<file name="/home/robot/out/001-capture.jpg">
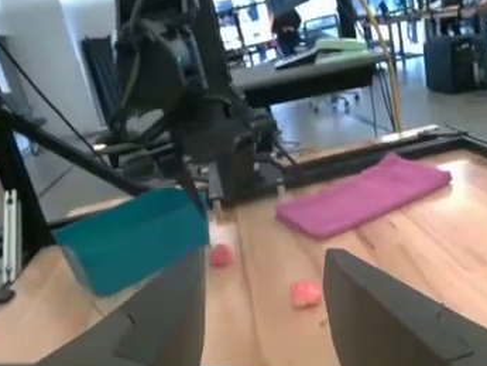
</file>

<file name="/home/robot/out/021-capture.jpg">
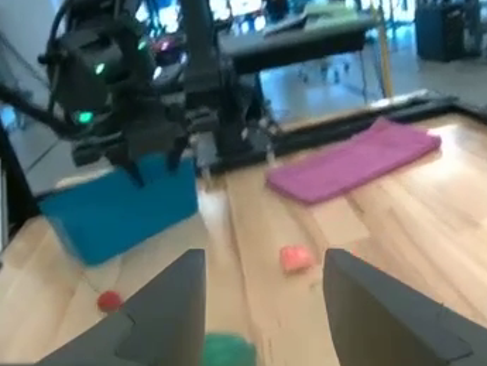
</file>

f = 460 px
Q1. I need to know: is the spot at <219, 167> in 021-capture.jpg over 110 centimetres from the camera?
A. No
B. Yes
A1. A

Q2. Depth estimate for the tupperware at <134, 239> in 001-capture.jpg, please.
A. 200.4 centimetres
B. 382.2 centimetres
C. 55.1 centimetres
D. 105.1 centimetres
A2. C

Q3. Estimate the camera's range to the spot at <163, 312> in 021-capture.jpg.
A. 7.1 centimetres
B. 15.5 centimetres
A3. A

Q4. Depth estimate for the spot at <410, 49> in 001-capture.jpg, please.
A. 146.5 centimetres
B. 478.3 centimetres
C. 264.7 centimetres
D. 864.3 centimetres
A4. B

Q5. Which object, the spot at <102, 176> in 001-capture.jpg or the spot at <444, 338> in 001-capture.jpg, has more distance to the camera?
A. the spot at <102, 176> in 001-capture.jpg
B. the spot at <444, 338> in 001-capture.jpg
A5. A

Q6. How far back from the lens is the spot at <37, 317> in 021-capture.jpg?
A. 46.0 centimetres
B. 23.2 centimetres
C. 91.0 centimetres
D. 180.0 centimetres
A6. A

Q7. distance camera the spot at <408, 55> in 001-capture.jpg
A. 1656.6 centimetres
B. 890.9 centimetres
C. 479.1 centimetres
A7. C

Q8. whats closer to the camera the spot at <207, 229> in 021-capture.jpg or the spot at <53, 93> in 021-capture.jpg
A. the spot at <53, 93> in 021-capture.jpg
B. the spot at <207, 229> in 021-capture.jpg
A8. A

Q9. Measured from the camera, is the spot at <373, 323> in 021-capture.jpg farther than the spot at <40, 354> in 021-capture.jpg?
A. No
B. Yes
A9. A

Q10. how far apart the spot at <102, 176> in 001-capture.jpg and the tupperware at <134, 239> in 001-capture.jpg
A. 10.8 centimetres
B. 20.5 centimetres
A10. B

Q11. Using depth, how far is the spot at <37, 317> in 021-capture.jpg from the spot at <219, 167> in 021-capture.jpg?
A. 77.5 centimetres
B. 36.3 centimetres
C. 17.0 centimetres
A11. B

